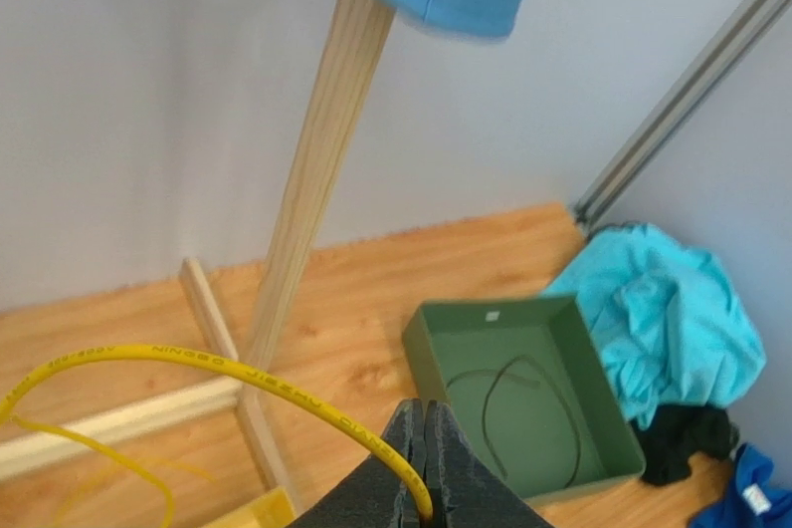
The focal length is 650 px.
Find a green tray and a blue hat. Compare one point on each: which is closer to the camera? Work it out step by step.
Green tray: at (465, 337), depth ≈ 67.9 cm
Blue hat: at (479, 16), depth ≈ 23.6 cm
Depths: 23.6 < 67.9
Closer to the camera: blue hat
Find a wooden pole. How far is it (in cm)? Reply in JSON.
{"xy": [363, 13], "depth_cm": 25.1}
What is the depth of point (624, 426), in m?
0.63
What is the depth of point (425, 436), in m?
0.12
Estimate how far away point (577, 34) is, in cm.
56.0
